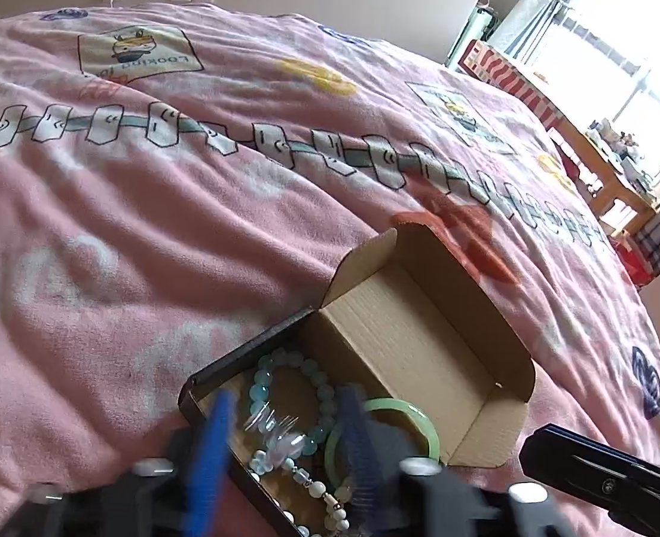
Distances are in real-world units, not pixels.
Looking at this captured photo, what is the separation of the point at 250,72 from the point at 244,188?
223 mm

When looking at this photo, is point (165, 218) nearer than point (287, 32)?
Yes

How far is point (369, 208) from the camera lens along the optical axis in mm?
353

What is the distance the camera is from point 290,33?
22.13 inches

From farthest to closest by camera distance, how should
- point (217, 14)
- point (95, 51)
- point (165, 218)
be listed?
point (217, 14), point (95, 51), point (165, 218)

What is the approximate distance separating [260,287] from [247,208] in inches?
2.95

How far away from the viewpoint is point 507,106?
0.740 m

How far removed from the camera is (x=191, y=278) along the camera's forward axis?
240 millimetres

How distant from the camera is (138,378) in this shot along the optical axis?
0.639 feet

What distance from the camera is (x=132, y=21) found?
0.464 metres

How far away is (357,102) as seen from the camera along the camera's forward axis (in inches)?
16.79

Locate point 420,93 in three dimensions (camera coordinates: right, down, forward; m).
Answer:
(0.169, -0.314, 0.595)

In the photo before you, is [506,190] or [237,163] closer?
[237,163]

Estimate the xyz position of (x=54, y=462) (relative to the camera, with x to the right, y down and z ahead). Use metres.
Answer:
(-0.159, 0.110, 0.147)

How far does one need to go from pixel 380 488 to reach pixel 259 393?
0.520 feet

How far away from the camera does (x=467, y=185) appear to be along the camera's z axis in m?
0.418

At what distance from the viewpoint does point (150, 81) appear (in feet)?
1.235

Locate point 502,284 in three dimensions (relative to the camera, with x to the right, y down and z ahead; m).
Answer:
(0.185, 0.012, 0.362)

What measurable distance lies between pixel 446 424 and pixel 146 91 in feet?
1.497

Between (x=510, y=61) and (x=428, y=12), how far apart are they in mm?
466

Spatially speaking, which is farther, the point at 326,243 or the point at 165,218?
the point at 326,243

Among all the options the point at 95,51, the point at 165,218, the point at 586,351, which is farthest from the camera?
the point at 95,51

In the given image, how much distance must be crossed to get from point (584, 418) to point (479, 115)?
1.890 feet
